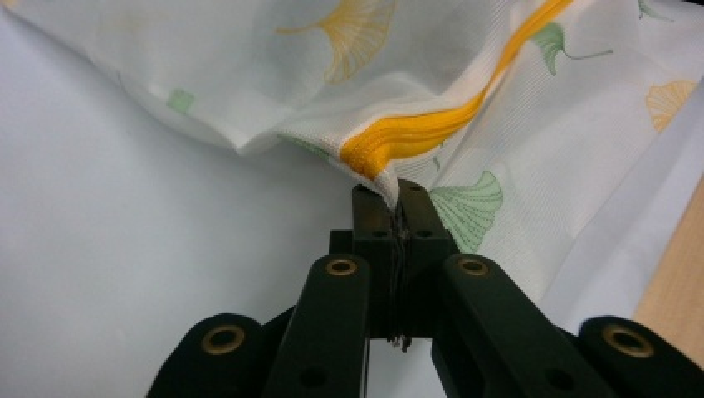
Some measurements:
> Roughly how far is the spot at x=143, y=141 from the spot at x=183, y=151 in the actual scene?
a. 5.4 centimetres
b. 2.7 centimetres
b
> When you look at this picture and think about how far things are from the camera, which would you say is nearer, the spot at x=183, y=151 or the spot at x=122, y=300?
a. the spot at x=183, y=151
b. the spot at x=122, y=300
b
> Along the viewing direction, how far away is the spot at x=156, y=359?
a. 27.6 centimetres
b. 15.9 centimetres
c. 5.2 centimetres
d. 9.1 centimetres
b
